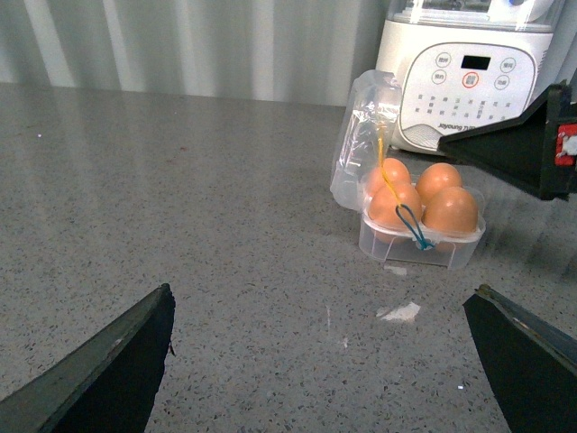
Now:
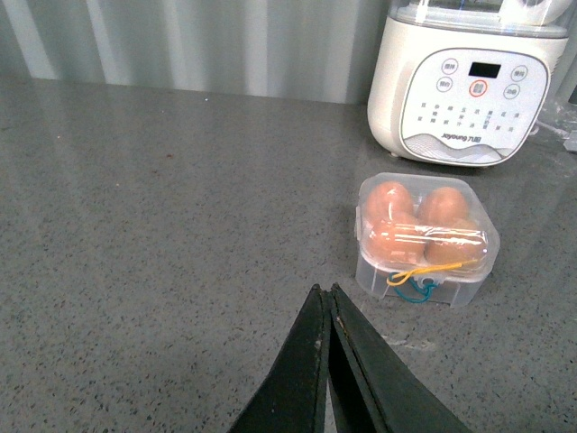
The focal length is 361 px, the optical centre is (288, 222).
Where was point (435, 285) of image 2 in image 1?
[431, 245]
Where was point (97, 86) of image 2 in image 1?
[114, 92]
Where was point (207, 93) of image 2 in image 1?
[217, 98]
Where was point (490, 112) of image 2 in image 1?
[483, 102]
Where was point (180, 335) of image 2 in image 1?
[197, 288]
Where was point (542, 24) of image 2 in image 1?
[527, 21]
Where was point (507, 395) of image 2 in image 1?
hidden
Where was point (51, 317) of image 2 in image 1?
[79, 274]
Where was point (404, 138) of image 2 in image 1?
[403, 129]
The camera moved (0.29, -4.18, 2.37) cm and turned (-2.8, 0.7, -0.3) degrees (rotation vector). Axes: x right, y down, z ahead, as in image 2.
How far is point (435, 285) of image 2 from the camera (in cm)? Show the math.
Match in image 1: (431, 245)
Lens distortion: small
Corrected for the turn = (431, 245) rotated by (2.8, -0.7, 0.3) degrees = (426, 228)
Shift in y = 228 - 285 = -57 px
Pixels from centre = 228 - 222 = 6 px
Depth = (focal length * move down - pixels from centre * move ahead) / shift = (361 * (-4.18) - 6 * 2.37) / (-57) = (-1508.98 - 14.22) / (-57) = -1523.2 / (-57) = 26.7 cm
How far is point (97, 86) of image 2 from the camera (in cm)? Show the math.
Match in image 1: (114, 92)
Lens distortion: small
Corrected for the turn = (114, 92) rotated by (2.8, -0.7, 0.3) degrees = (106, 70)
Shift in y = 70 - 86 = -16 px
Pixels from centre = 70 - 222 = -152 px
Depth = (focal length * move down - pixels from centre * move ahead) / shift = (361 * (-4.18) - (-152) * 2.37) / (-16) = (-1508.98 - (-360.24)) / (-16) = -1148.74 / (-16) = 71.8 cm
